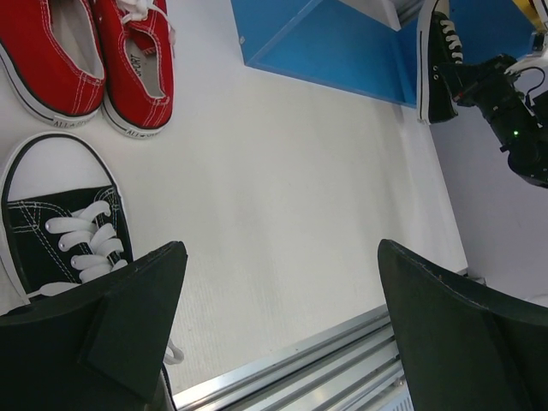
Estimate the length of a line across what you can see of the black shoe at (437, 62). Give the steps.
Physical size ≈ 7.8 cm
Edge pixels: (418, 62), (461, 62)
Apparent size = 461 − 418 = 43 px
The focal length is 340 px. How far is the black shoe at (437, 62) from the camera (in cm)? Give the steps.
Depth = focal length × physical size ÷ apparent size = 340 × 7.8 ÷ 43 = 61.7 cm
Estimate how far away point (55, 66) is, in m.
0.256
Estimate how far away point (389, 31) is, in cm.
78.2
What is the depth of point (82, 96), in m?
0.264
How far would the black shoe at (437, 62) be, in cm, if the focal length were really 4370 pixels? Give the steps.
Depth = focal length × physical size ÷ apparent size = 4370 × 7.8 ÷ 43 = 792.7 cm
